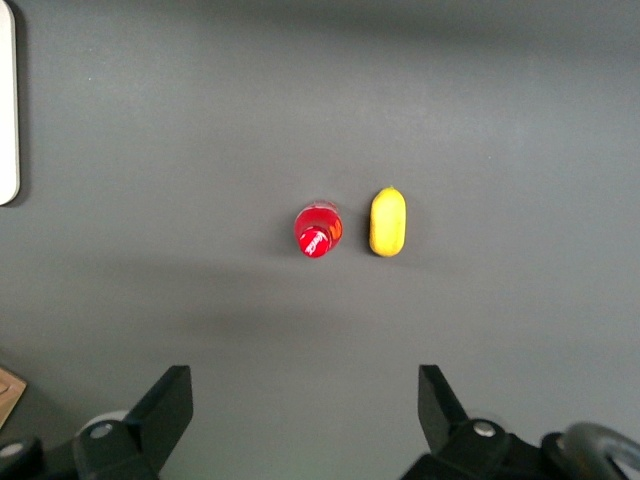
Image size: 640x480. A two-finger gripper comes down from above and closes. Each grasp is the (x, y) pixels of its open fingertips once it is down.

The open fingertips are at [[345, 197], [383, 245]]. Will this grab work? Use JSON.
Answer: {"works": false, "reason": "finger_hits_object"}

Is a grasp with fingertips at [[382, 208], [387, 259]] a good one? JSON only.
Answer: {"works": false, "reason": "finger_hits_object"}

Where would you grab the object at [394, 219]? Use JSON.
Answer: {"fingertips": [[361, 220], [409, 220]]}

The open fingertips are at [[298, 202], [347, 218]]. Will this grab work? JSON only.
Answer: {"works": false, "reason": "slips"}

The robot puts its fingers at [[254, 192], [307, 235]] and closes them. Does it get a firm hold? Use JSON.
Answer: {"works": false, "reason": "finger_hits_object"}

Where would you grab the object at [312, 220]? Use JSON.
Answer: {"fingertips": [[293, 223], [342, 236]]}

